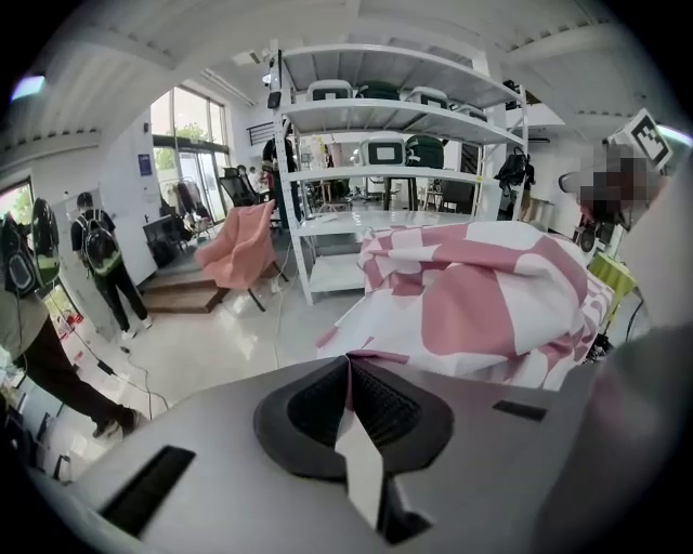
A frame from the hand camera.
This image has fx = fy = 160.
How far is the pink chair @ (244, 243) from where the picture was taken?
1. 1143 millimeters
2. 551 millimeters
1. 1143 millimeters
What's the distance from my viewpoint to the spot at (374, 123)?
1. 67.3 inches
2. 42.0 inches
2. 42.0 inches
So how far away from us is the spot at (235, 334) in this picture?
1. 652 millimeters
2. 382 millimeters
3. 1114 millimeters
3. 1114 millimeters
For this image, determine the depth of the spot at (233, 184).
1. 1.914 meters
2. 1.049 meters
1. 1.914 meters
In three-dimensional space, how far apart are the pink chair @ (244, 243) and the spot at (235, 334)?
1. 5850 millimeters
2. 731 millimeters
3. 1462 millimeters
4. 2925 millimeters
2. 731 millimeters
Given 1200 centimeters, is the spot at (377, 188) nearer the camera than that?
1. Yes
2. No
1. Yes
